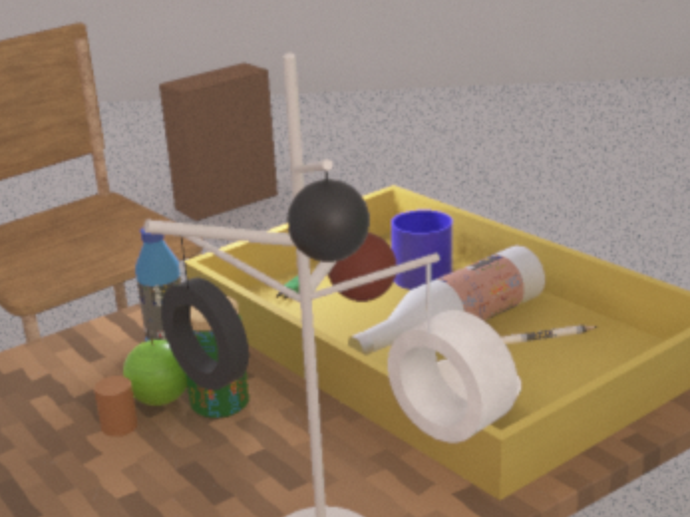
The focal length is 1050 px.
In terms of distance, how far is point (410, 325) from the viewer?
1335 millimetres

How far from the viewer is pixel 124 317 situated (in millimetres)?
1500

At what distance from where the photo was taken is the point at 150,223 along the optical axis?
31.88 inches

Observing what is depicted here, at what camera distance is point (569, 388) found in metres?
1.276

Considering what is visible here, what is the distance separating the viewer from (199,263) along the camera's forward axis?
1490mm

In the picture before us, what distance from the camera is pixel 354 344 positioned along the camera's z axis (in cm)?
130.8

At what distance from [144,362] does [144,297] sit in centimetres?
15.3

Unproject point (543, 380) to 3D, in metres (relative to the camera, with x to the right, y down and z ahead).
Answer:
(0.239, 0.148, 1.294)

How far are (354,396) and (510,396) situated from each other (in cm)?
35.6

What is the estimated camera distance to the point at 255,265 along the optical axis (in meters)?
1.558

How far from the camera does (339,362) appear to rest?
1.250 m

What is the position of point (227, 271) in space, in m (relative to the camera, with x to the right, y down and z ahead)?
(-0.171, 0.019, 1.527)

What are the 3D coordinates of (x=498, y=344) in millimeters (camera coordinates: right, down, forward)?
(130, 74, 910)

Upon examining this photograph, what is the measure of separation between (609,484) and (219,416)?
1.455 ft

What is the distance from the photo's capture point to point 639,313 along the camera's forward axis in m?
1.390
